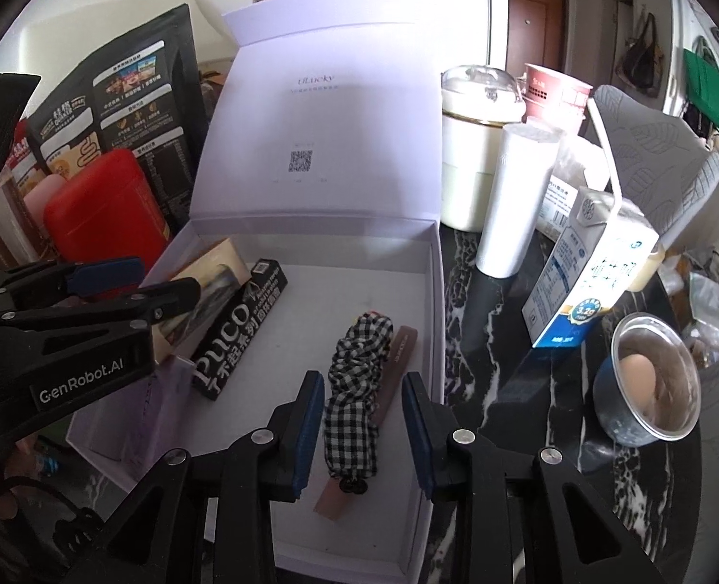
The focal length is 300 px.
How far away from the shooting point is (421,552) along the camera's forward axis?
8.0 centimetres

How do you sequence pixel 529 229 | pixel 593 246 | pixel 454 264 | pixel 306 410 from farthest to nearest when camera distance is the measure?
pixel 454 264 → pixel 529 229 → pixel 593 246 → pixel 306 410

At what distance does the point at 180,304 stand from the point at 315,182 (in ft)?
0.465

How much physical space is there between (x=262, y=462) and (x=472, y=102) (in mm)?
261

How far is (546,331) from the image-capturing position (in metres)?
0.179

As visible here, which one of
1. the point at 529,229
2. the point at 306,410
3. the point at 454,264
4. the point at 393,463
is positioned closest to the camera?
the point at 306,410

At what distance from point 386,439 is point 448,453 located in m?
0.100

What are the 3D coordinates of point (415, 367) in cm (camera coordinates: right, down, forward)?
(3.7, 5.0, 19.1)

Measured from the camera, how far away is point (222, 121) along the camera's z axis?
23.7cm

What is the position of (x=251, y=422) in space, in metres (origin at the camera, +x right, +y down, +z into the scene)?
(-0.072, 0.085, 0.173)

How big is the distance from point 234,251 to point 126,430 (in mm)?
152

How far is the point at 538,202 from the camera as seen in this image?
18.9 cm

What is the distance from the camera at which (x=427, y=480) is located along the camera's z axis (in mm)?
67

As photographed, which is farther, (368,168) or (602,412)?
(368,168)

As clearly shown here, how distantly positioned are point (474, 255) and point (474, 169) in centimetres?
8.2

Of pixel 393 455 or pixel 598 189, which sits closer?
pixel 393 455

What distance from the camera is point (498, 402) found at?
174 millimetres

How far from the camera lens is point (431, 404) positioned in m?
0.094

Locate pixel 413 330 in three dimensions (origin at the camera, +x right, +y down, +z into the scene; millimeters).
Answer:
(37, 26, 197)

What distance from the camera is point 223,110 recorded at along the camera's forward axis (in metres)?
0.238

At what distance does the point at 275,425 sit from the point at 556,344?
205 millimetres

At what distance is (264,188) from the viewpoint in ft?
0.748
